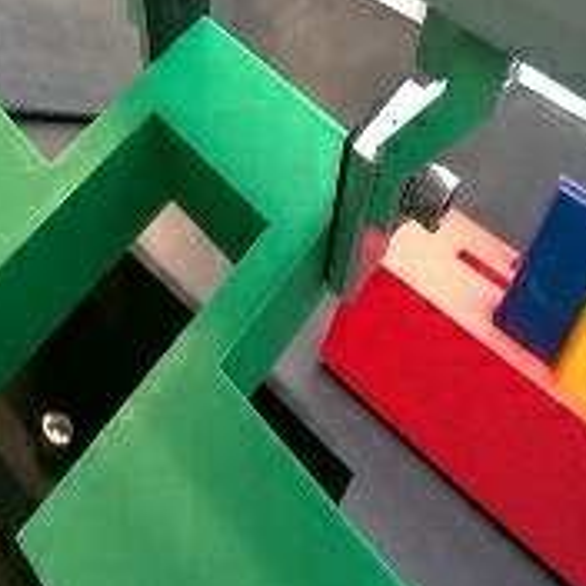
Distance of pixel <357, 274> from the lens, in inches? 5.2
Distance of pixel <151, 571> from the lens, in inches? 3.7
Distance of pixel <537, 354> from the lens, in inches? 10.3
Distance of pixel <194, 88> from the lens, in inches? 5.4
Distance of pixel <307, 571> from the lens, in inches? 3.7
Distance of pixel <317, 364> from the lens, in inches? 11.0
